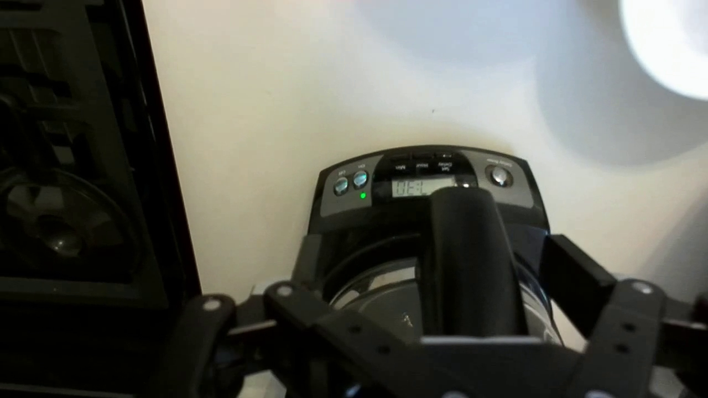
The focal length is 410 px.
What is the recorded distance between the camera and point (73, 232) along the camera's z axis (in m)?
0.276

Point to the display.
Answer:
[423, 187]

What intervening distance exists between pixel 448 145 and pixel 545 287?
129mm

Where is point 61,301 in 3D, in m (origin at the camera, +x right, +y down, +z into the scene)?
(-0.234, 0.080, 0.322)

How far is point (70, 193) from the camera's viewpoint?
0.857ft

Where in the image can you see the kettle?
(381, 304)

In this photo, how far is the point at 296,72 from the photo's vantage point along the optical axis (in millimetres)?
253

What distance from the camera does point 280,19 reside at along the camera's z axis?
0.239 m

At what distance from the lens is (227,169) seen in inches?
11.38

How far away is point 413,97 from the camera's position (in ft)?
0.837

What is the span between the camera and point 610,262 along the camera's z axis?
30.4 cm

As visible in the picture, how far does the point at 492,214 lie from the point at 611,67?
136 mm

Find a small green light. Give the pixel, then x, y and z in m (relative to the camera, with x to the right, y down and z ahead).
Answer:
(363, 195), at (0.004, -0.003, 0.247)

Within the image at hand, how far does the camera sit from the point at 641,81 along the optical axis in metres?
0.241

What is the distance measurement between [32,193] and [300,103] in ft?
0.601

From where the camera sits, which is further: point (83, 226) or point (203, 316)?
point (83, 226)

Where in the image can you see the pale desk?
[238, 144]

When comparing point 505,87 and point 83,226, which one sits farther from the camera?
point 83,226

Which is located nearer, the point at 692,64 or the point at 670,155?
the point at 692,64

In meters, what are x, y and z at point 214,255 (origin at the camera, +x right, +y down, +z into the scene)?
(-0.113, 0.044, 0.326)

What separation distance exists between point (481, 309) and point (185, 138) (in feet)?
0.744
